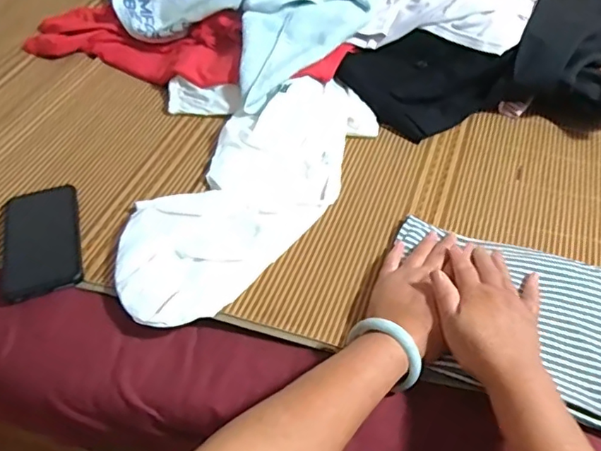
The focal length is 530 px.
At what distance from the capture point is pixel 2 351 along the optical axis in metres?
0.582

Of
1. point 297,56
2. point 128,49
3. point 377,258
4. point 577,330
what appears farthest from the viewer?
point 128,49

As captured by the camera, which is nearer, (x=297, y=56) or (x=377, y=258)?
(x=377, y=258)

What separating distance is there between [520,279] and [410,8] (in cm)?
45.4

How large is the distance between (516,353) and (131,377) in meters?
0.367

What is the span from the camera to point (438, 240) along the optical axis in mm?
591

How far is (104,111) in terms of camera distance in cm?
82.6

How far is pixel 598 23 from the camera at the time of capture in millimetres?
791

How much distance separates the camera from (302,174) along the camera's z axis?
0.686 m

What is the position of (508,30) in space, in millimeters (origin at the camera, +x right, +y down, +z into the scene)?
(285, -263, 706)

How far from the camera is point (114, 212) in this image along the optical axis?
677 millimetres

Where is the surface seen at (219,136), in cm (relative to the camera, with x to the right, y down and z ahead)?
(-9.9, -11.3, 72.7)

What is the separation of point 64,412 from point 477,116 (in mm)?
618

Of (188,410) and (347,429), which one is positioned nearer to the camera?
(347,429)

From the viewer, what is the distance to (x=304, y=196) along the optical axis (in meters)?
0.661

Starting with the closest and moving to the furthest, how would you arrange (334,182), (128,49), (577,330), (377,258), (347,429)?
1. (347,429)
2. (577,330)
3. (377,258)
4. (334,182)
5. (128,49)

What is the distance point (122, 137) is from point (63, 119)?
99 millimetres

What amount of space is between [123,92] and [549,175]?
62.1cm

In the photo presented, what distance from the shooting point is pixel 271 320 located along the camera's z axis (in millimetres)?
556

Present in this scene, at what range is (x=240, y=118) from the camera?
0.747 meters

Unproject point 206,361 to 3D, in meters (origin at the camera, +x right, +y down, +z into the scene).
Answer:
(-0.090, 0.137, 0.543)

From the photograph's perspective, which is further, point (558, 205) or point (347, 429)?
point (558, 205)

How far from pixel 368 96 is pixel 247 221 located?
270mm
